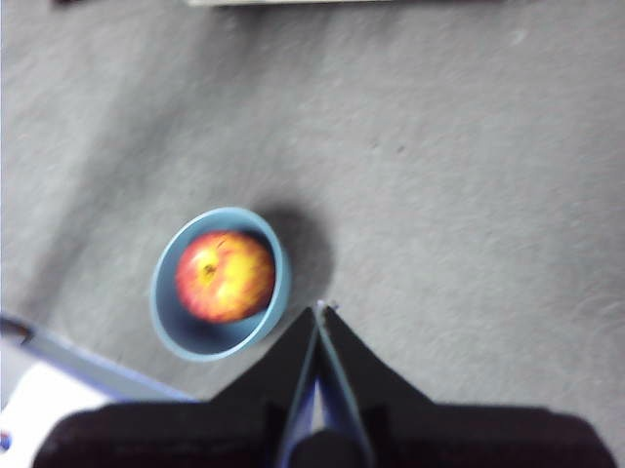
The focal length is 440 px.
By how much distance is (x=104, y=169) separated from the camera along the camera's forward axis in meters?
0.523

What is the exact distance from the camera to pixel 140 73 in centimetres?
54.9

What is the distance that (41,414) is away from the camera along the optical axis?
455 mm

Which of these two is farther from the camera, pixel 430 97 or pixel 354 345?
pixel 430 97

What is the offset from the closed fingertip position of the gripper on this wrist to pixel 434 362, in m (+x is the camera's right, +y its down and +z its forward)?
(0.083, 0.069, 0.187)

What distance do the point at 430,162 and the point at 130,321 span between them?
326 mm

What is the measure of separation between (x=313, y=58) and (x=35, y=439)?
482 mm

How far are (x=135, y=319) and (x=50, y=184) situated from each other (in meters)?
0.240

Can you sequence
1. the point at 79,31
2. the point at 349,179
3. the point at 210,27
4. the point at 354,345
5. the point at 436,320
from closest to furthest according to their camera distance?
the point at 354,345 < the point at 436,320 < the point at 349,179 < the point at 210,27 < the point at 79,31

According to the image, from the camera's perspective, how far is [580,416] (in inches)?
10.96

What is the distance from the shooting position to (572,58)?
345mm

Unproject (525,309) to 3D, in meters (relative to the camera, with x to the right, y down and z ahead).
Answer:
(0.143, 0.054, 0.308)

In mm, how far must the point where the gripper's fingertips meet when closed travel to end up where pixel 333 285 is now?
236

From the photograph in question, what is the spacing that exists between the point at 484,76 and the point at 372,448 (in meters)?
0.367

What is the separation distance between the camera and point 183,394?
1.292 ft

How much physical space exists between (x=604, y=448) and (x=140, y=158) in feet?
1.715

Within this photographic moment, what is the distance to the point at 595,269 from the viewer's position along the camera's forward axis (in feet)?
0.979

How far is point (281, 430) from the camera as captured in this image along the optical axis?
7.1 cm

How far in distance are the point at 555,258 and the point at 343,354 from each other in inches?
10.43

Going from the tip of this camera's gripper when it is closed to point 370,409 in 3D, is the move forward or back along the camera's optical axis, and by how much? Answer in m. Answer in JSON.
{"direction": "back", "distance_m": 0.064}

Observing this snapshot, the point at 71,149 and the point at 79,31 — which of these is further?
the point at 79,31

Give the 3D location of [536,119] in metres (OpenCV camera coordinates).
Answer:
(0.167, -0.088, 0.343)

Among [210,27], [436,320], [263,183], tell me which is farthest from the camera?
[210,27]

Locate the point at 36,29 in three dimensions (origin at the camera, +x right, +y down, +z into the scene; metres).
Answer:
(-0.439, -0.315, 0.681)

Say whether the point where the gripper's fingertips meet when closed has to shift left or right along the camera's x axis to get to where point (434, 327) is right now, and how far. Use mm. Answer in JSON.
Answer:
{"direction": "right", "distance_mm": 85}

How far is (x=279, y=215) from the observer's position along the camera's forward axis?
0.409 metres

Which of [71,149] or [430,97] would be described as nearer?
[430,97]
